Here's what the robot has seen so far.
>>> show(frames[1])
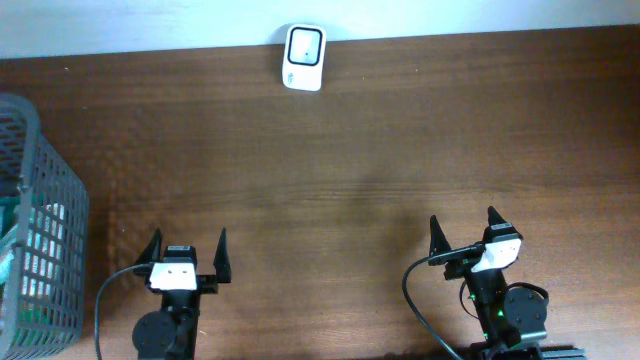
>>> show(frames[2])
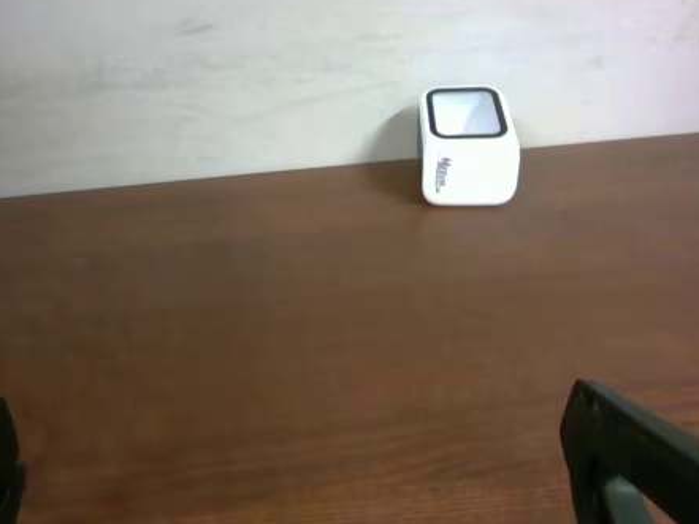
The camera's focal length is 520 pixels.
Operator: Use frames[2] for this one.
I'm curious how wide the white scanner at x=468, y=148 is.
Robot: approx. 93 millimeters
